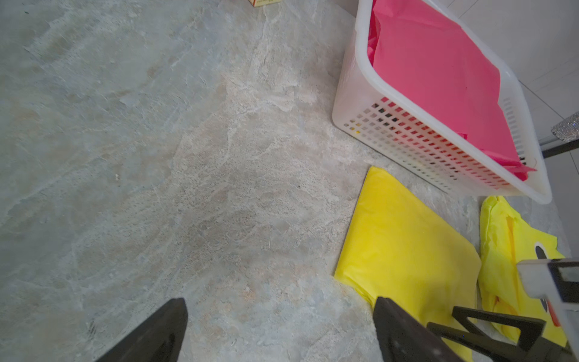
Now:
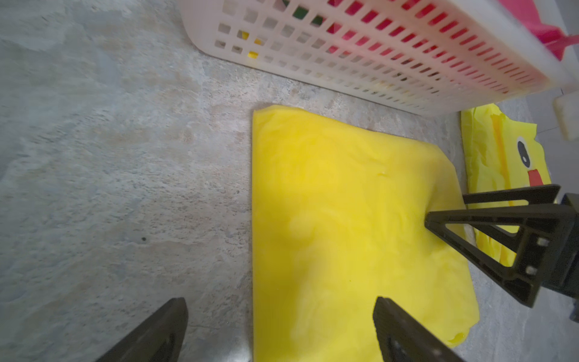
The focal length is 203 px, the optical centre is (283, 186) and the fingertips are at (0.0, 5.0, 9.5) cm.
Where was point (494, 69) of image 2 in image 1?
[482, 171]
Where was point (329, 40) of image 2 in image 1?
[394, 136]
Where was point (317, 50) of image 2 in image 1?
[388, 138]
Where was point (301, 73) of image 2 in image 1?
[376, 145]
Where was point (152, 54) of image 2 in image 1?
[315, 121]
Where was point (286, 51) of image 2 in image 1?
[373, 135]
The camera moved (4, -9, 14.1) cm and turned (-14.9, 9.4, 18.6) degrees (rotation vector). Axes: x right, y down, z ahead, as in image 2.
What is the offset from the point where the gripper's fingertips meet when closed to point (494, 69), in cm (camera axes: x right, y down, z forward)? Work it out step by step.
Match in image 1: (482, 171)
Lens distortion: small
Corrected for the turn = (482, 171) rotated by (14.9, -9.4, -18.6) degrees = (418, 66)
Disparity in x = 418 − 494 = -76 px
Pixels from centre = 418 − 283 = 135 px
Depth = (focal length × move right − pixels from centre × move ahead) ÷ disparity = (203 × 4 − 135 × 14.1) ÷ (-76) = (812 − 1903.5) ÷ (-76) = -1091.5 ÷ (-76) = 14.4 cm
Right of the camera ≈ 15.0 cm
Down from the camera ≈ -7.9 cm
From the fingertips = (right, down, depth) − fingertips = (15.0, -7.9, 14.4) − (0.0, 5.0, 9.5) = (15.0, -12.9, 4.9) cm
Between the fingers? no
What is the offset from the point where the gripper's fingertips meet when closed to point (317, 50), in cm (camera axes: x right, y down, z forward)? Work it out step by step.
Match in image 1: (388, 138)
Lens distortion: small, but non-square pixels can throw off triangulation
Depth ≈ 12.5 cm
Right of the camera ≈ 2.1 cm
Down from the camera ≈ -7.9 cm
From the fingertips = (right, down, depth) − fingertips = (2.1, -7.9, 12.5) − (0.0, 5.0, 9.5) = (2.1, -12.9, 3.0) cm
Between the fingers? no
